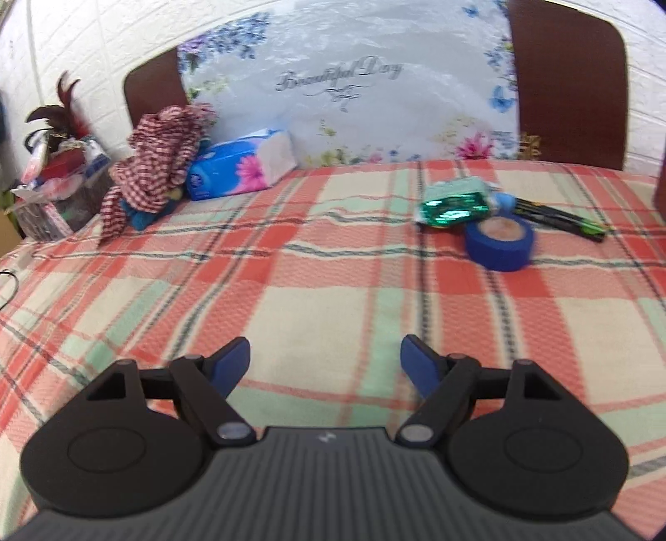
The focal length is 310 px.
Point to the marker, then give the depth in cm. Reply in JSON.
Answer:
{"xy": [560, 216], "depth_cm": 21.6}

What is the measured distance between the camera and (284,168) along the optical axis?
0.423 m

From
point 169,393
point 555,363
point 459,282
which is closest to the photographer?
point 169,393

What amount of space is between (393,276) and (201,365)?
14.9cm

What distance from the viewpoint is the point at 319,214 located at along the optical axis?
303 mm

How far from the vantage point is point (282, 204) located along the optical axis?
1.113 feet

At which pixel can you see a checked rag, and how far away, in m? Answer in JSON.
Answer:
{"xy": [161, 155], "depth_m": 0.349}

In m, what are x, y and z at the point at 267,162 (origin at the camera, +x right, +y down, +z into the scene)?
(-0.073, -0.137, 0.383)

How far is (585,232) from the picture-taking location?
201 millimetres

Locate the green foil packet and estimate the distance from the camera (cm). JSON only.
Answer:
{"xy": [453, 206], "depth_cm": 21.9}

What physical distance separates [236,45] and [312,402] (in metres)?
0.467

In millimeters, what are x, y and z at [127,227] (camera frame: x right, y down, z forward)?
(-296, -61, 397)

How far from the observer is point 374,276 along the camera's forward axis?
0.216 m

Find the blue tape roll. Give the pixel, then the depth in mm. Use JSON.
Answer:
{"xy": [498, 242], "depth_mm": 196}

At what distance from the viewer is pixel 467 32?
0.281 meters

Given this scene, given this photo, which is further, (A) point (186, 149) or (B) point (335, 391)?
(A) point (186, 149)

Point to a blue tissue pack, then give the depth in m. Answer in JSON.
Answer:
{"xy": [239, 166], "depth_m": 0.375}

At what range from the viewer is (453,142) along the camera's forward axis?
380 mm

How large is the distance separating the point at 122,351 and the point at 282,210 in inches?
8.35

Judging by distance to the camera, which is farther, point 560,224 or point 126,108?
point 126,108

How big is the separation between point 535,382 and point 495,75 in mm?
405

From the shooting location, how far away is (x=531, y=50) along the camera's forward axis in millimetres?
265
